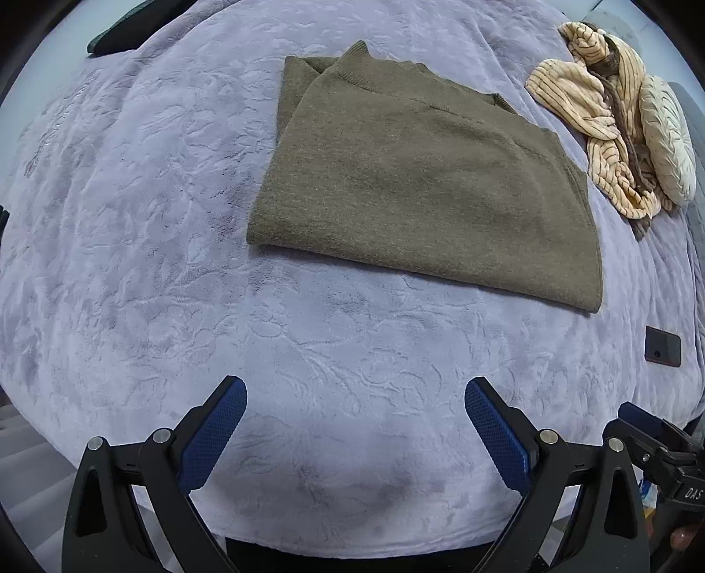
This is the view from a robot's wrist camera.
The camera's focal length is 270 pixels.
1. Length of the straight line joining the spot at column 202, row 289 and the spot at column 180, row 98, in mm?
250 millimetres
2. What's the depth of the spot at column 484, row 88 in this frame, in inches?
11.1 inches
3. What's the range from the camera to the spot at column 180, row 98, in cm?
21.0 centimetres
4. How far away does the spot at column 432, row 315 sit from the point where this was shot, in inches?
8.9 inches
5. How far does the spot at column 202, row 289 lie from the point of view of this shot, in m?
0.202 metres
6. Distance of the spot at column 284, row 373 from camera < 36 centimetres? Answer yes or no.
yes
